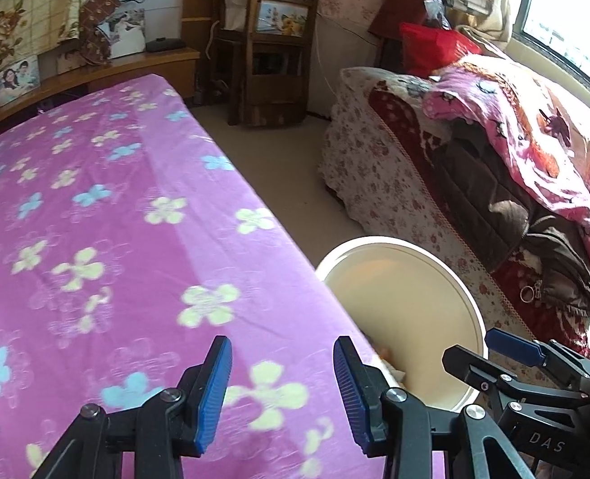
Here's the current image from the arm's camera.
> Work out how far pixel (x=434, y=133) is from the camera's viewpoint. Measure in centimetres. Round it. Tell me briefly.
Roughly 56 cm from the viewpoint.
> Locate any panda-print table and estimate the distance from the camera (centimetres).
I don't see any panda-print table in this image.
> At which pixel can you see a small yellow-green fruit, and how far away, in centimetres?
I can't tell, because I don't see any small yellow-green fruit.
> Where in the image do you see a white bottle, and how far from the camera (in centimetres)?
I don't see any white bottle in this image.
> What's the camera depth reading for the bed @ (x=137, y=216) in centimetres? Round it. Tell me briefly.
It's 22 cm away.
